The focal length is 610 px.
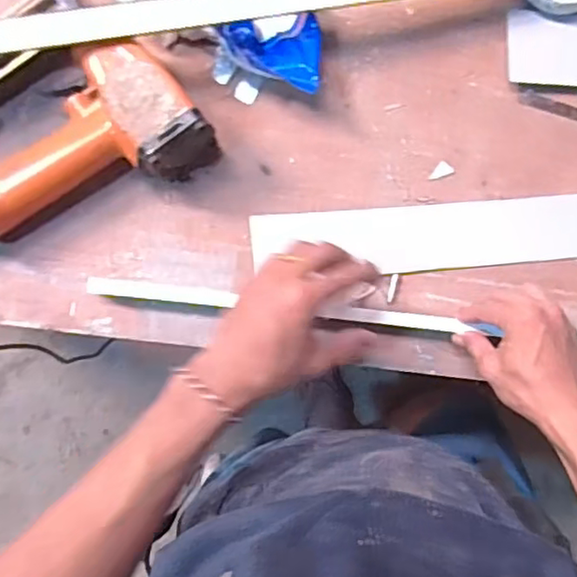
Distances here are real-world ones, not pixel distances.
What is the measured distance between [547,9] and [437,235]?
8.42 inches

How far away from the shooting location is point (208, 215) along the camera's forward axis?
0.54 m

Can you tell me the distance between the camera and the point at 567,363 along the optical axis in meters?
0.42

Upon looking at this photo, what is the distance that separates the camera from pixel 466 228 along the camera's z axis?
0.53 metres

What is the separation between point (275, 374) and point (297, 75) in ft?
0.80

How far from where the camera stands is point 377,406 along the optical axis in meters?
1.34

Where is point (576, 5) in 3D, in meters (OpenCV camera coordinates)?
(0.249, -0.241, 0.523)

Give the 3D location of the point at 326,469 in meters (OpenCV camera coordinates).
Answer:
(0.030, 0.135, 0.444)

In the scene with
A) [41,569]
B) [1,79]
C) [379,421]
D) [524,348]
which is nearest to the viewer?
[41,569]

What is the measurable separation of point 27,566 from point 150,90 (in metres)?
0.33

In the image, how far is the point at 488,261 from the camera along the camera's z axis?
53.2cm

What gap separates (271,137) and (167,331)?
18.3cm

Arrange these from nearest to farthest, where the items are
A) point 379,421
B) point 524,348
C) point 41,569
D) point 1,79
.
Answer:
point 41,569, point 524,348, point 1,79, point 379,421

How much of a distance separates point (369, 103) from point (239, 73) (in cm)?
11.0

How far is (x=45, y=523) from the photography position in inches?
14.11

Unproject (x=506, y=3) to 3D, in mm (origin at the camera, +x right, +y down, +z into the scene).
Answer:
(189, -241, 529)

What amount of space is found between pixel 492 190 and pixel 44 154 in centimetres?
35.8

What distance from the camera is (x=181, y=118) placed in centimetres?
48.1

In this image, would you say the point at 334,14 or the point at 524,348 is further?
the point at 334,14

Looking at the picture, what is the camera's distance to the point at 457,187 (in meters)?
0.53

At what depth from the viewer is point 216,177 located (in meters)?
0.54

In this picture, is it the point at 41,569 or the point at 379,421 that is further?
the point at 379,421
